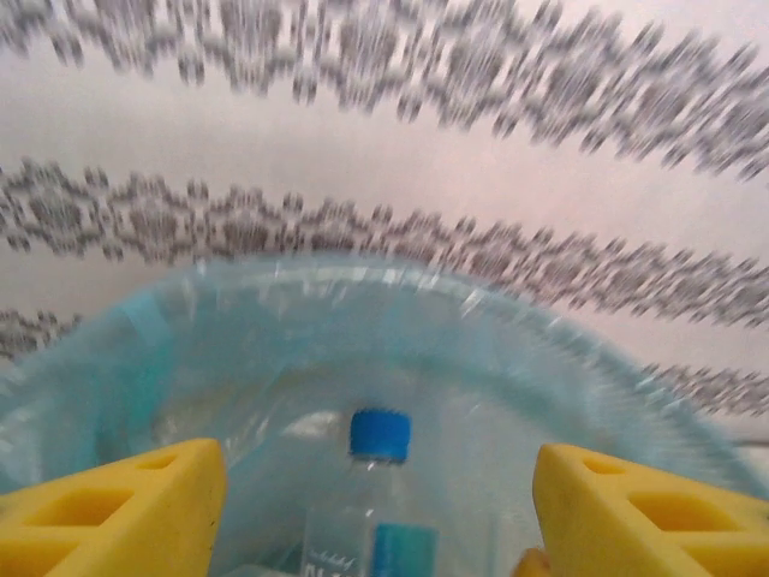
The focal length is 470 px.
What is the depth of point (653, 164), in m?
0.31
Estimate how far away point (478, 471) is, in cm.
22.5
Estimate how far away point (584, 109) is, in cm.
27.9
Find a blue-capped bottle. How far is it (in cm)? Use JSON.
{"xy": [362, 511], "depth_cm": 23.2}
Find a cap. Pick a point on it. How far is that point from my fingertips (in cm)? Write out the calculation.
Where the fingertips would meet: pixel (380, 465), depth ≈ 9.4 cm
Cap: pixel (380, 433), depth ≈ 22.3 cm
Forward = object depth - fingertip depth = 22.3 - 9.4 = 12.9 cm
Right of the fingertips ≈ 0.1 cm
Down from the fingertips ≈ 3.2 cm
Straight-line distance = sqrt(forward^2 + right^2 + down^2) = sqrt(12.9^2 + 0.1^2 + 3.2^2) = 13.3 cm
